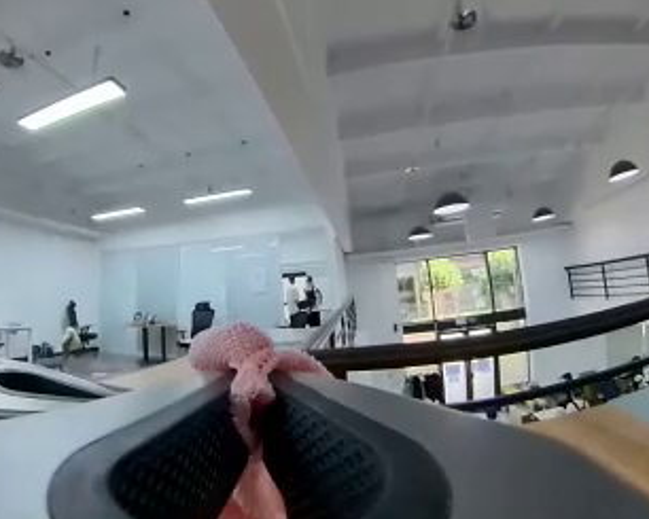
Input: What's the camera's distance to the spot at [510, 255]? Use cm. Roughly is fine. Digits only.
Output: 759
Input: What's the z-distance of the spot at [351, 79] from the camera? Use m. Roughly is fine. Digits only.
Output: 3.79
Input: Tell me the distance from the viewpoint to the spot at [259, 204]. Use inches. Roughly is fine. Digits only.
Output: 250
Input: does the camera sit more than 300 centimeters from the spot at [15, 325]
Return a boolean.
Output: True
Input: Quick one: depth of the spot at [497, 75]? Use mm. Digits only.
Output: 4005
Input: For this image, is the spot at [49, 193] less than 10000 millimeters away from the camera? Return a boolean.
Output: True
